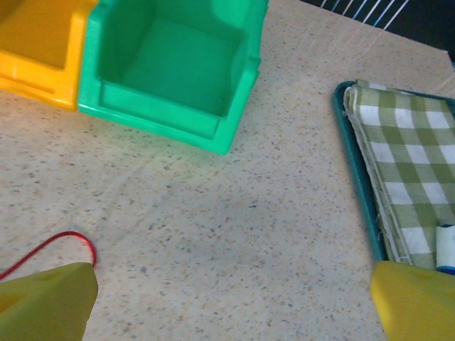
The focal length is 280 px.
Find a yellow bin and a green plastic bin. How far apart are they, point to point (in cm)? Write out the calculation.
Yellow bin: pixel (41, 31), depth ≈ 26.6 cm
Green plastic bin: pixel (169, 67), depth ≈ 28.7 cm
Difference in the image plane ≈ 12.3 cm
Depth difference = 28.7 − 26.6 = 2.1 cm
Straight-line distance = √(difference in the image plane² + depth difference²) = √(12.3² + 2.1²) = 12.5 cm
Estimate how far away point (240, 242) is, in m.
0.225
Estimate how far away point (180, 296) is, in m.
0.197
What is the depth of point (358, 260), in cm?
24.4
